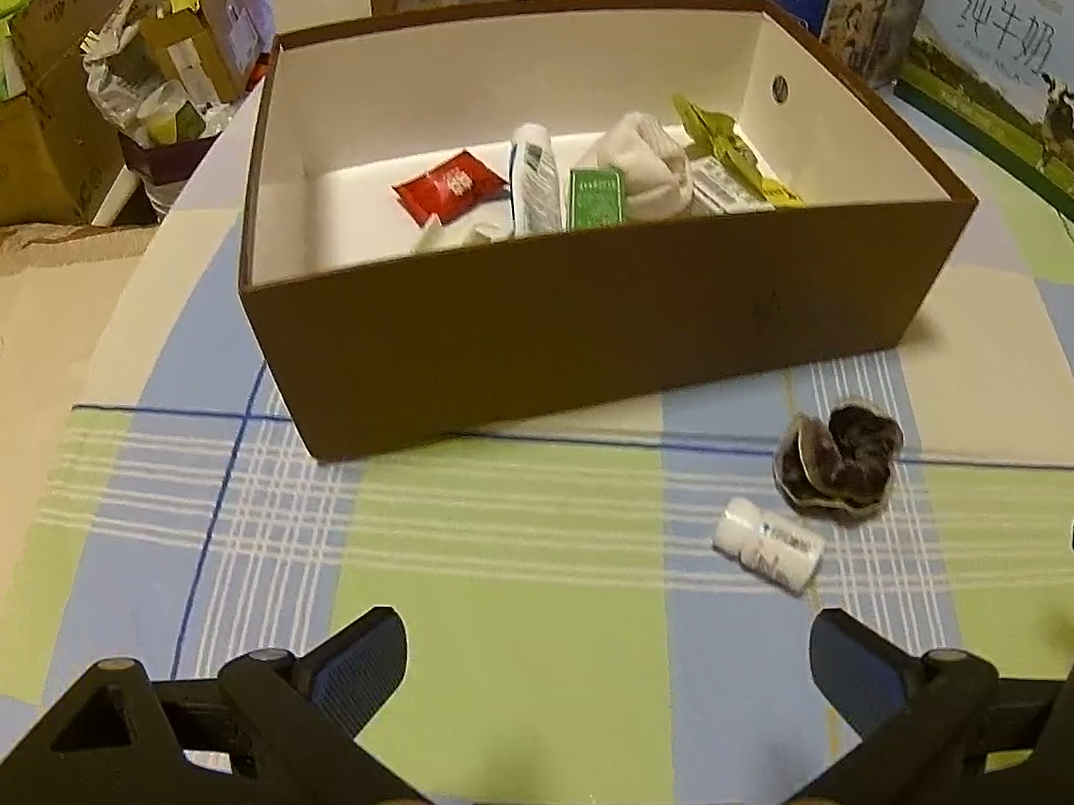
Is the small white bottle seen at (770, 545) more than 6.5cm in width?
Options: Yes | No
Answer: No
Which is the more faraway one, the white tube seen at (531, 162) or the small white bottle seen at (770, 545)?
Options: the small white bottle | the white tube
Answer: the white tube
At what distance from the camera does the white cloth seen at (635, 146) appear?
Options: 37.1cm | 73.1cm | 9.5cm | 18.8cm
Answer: 37.1cm
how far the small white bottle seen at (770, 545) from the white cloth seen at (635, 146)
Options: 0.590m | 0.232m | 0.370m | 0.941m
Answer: 0.232m
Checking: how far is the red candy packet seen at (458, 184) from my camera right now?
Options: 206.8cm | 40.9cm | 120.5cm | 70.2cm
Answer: 40.9cm
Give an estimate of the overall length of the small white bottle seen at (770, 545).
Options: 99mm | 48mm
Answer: 48mm
